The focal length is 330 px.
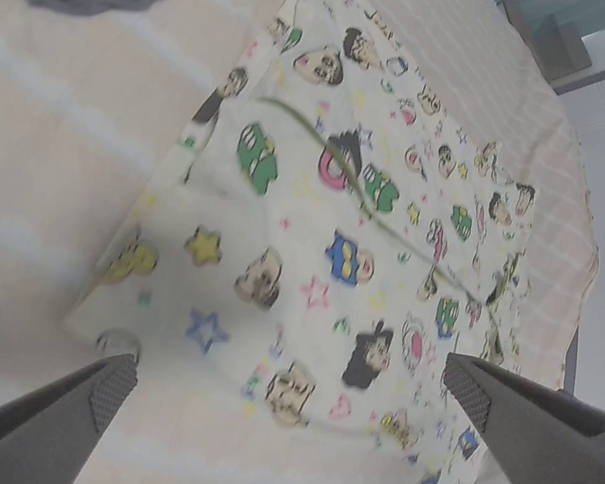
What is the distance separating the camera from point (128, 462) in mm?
161

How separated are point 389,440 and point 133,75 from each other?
0.370m

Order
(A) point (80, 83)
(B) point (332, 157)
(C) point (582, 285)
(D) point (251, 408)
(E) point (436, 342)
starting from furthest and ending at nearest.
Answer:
(C) point (582, 285), (E) point (436, 342), (B) point (332, 157), (D) point (251, 408), (A) point (80, 83)

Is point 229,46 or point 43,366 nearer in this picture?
point 43,366

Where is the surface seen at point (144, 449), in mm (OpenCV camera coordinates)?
(-90, 124, 166)

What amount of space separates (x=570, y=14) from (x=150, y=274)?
2050 millimetres

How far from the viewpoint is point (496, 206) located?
0.485m

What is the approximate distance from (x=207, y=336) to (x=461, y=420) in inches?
13.35

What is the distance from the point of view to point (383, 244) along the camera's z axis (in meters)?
0.301

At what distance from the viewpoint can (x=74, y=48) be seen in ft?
0.500

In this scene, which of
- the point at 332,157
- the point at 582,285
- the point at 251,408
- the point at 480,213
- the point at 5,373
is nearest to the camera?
the point at 5,373

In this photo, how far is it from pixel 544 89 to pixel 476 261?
82.0 cm

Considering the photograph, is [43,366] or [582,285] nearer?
[43,366]

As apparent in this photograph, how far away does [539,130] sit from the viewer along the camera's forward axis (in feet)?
2.460

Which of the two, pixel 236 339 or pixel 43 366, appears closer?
pixel 43 366

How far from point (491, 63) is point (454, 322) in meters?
0.677

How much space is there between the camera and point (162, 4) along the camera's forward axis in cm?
19.0

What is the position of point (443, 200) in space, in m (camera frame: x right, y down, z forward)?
(0.178, -0.049, 0.394)

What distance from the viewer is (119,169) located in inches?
6.68

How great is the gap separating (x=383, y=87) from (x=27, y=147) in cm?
33.6

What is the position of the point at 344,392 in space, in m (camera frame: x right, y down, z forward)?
(0.034, 0.122, 0.257)

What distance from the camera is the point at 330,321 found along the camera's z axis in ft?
0.792

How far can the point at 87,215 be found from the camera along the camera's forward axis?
15.7 cm
